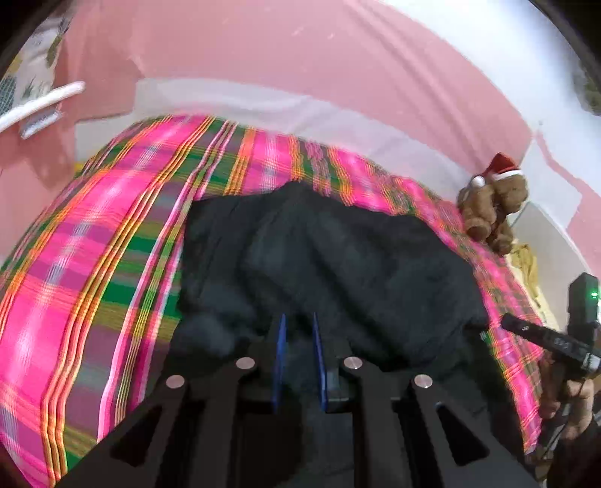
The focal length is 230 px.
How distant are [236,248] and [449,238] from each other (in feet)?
2.23

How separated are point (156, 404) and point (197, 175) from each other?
1.353 ft

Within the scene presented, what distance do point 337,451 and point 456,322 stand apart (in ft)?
0.72

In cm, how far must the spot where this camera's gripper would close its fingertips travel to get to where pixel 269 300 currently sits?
7.6

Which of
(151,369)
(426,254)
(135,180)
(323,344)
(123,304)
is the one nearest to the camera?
(323,344)

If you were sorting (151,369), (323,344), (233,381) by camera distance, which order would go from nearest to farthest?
(233,381)
(323,344)
(151,369)

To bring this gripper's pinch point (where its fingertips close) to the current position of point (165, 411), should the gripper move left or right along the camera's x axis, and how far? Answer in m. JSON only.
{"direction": "left", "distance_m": 0.038}

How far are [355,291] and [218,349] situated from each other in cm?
13.1

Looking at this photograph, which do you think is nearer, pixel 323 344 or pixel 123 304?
pixel 323 344

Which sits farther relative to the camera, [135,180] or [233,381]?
[135,180]

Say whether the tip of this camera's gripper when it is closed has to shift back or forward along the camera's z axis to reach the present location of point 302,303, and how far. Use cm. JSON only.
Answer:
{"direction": "forward", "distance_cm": 7.3}

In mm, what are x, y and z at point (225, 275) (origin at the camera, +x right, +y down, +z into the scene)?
(-66, 16, 207)

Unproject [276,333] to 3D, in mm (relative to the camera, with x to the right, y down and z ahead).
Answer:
(-9, 33, 97)

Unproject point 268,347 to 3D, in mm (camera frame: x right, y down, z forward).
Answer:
(-11, 36, 88)

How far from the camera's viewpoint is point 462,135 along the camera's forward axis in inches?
26.15

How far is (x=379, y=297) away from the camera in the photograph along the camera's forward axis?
0.689 ft

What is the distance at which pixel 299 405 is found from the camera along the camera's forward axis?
153 mm

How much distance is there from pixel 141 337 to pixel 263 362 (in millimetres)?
166

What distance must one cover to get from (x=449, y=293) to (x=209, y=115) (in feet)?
2.60

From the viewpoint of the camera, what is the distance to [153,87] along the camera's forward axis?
49.7 cm

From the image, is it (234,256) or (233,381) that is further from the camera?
(234,256)

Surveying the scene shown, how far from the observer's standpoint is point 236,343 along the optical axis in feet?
0.58

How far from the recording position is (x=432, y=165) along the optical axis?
2.540 ft

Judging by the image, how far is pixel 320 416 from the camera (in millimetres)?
149

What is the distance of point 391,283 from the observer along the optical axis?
22.0cm

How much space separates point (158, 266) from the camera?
0.23 meters

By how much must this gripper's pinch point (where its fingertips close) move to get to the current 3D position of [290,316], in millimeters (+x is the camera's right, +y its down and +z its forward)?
(-6, 17, 70)
